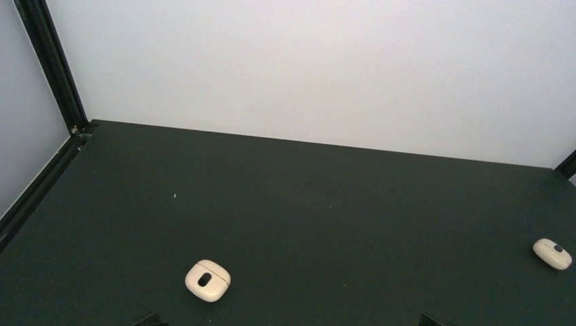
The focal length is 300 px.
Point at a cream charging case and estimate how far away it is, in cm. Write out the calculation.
Location: (206, 281)
Edge pixels: (192, 268), (224, 292)
Apparent size = √((224 - 192)² + (292 - 268)²) = 40 px
True size ≈ 5.2 cm
Distance from the camera = focal length × true size / apparent size = 300 × 5.2 / 40 = 39.0 cm
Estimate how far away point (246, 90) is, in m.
0.59
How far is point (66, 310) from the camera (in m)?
0.34
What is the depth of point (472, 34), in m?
0.54
